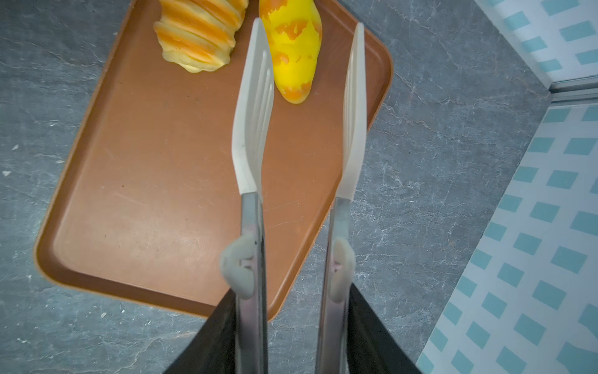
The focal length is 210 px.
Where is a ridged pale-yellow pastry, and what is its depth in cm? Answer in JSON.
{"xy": [196, 27], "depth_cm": 17.8}
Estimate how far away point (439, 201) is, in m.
0.352
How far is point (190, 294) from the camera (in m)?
0.261
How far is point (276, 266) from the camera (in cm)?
28.5
